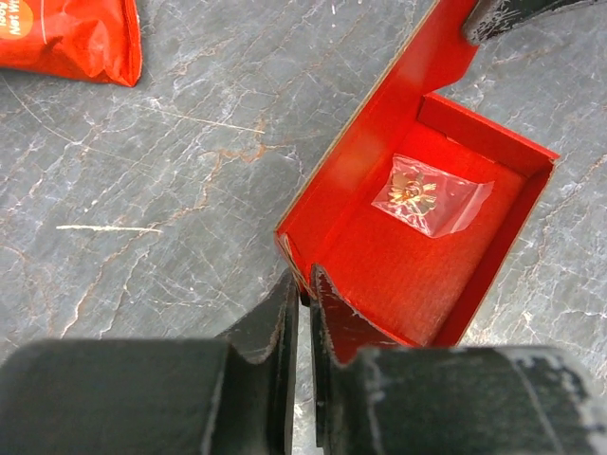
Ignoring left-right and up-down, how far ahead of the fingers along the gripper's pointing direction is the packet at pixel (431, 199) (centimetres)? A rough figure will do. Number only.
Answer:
7
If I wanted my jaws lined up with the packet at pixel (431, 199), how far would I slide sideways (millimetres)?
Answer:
right by 73
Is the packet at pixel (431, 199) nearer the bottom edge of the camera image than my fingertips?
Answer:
no
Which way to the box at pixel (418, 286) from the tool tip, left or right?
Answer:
right
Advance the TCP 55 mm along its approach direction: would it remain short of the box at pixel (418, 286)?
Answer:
no
